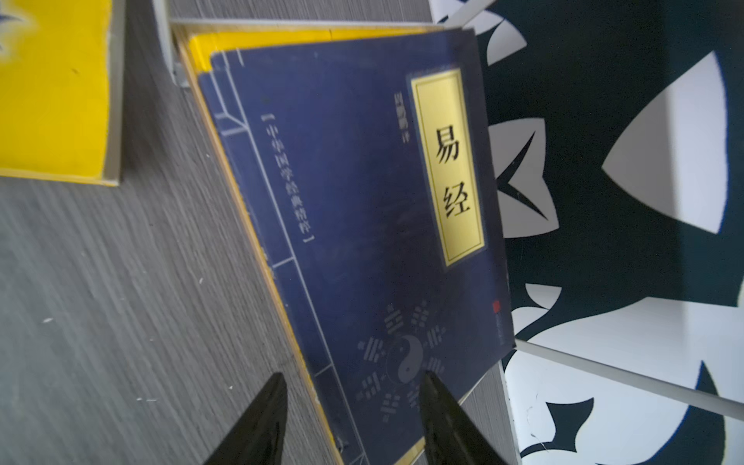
Checking alignment with the yellow label at (438, 89): does the arm go left or right?
right
Tell me whether the jaws would still fall short of the navy book at (350, 128) once pushed 100 mm along their axis. (yes/no)
no
How much reach is still needed along the approach axis to get level with the yellow label at (438, 89)? [mm] Number only.
85
